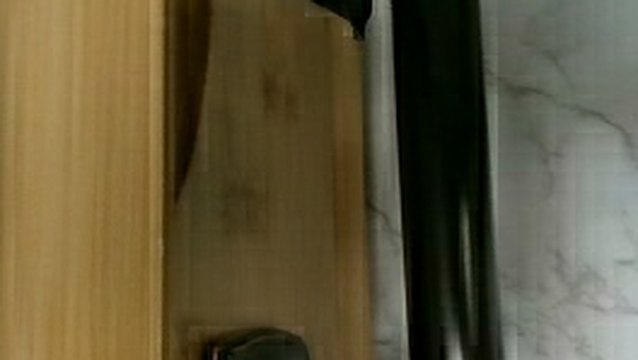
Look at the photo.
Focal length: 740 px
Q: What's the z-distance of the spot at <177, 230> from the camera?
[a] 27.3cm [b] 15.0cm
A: [b] 15.0cm
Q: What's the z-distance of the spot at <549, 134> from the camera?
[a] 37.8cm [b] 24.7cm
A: [b] 24.7cm
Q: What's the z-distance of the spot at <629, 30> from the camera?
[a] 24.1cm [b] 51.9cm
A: [a] 24.1cm
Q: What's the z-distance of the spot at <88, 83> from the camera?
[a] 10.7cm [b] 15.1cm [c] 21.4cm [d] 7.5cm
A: [b] 15.1cm
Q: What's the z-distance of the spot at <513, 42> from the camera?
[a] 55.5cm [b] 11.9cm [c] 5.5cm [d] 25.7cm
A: [d] 25.7cm
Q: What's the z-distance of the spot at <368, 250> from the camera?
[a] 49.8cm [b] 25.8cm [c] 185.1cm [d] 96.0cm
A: [b] 25.8cm
